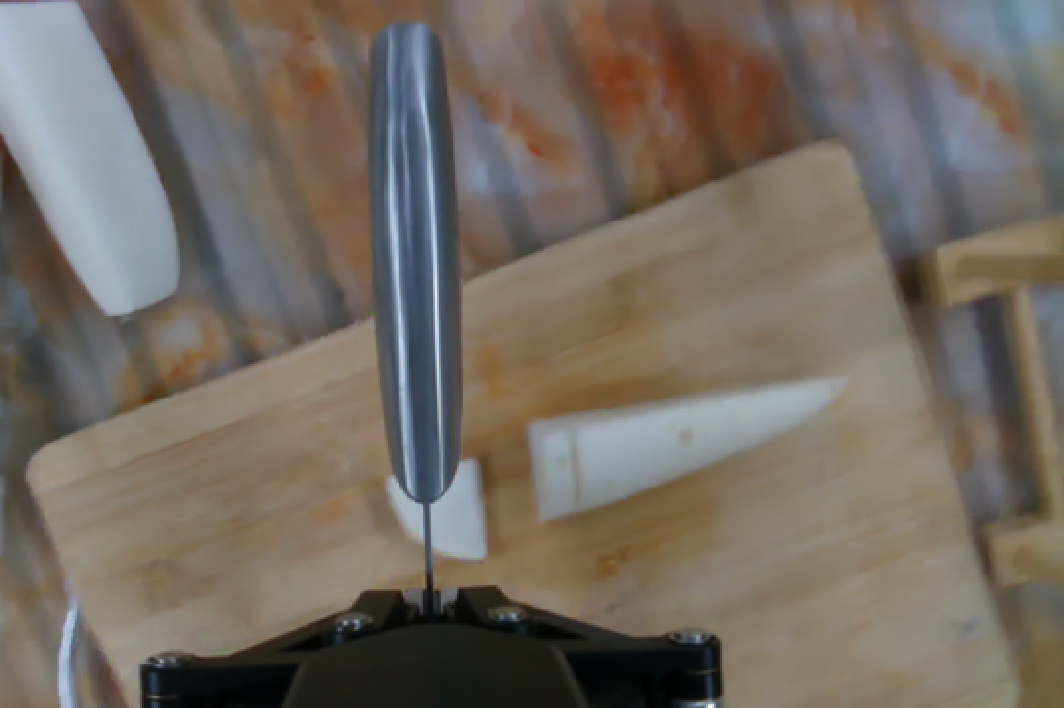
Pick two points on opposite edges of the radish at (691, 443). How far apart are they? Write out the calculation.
Real size ≈ 10.3 cm
Edges: (533, 471), (796, 426)
Apparent size = √((796 − 533)² + (471 − 426)²) = 267 px
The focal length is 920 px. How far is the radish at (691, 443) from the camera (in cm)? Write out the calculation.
Distance = focal length × real size / apparent size = 920 × 10.3 / 267 = 35.5 cm
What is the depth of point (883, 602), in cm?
34.6
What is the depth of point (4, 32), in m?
0.34
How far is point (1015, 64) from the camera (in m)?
0.36
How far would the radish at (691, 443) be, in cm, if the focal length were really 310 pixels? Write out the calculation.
Distance = focal length × real size / apparent size = 310 × 10.3 / 267 = 12.0 cm
